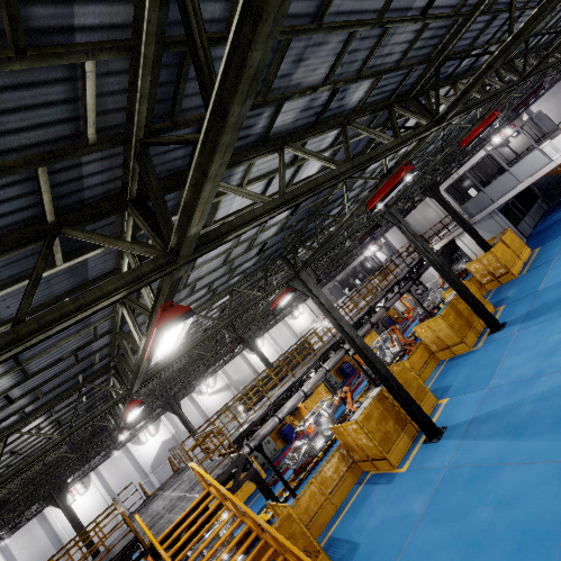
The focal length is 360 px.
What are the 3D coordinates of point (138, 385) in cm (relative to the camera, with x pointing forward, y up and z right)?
(966, -286, -388)

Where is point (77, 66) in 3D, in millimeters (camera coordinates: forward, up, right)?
(2710, 1650, -1576)

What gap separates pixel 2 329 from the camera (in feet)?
15.9

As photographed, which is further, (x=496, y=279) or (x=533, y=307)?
(x=496, y=279)

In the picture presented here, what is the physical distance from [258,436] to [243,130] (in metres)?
15.4

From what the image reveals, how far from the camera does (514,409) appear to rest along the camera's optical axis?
1197cm

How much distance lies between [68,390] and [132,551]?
334 inches

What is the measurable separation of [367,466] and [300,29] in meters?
15.5

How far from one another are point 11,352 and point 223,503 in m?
10.4

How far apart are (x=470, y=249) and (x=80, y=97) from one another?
34750 millimetres

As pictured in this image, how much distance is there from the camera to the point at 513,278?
77.1 ft

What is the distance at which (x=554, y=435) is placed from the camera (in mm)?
9849

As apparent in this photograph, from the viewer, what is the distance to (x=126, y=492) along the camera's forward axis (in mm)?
33572

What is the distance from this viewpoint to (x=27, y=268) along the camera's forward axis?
4262 mm

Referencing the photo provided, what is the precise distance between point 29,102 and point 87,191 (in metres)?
1.31

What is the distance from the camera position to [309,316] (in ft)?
170

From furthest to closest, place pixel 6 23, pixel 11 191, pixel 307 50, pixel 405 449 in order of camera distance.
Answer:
pixel 405 449, pixel 307 50, pixel 11 191, pixel 6 23

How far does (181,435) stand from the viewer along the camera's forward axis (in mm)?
37814

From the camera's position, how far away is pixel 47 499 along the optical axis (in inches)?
776

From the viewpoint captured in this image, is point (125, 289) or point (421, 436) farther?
point (421, 436)

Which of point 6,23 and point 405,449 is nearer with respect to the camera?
point 6,23

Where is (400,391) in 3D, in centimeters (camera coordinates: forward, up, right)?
(1396, -425, 456)

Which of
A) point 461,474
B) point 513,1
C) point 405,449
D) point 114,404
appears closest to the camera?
point 513,1
